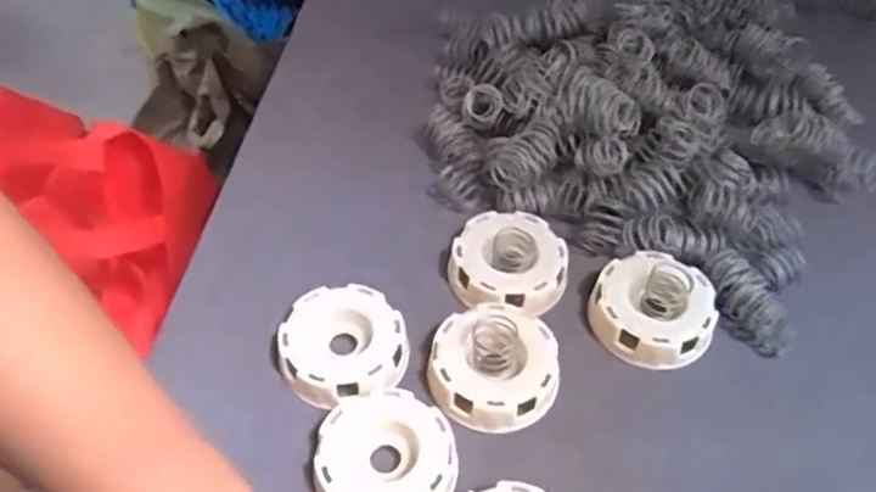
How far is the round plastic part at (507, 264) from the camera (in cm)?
45.3
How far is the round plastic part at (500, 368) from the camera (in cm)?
41.0
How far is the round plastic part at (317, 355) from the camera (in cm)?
41.6
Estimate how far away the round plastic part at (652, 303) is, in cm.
43.5
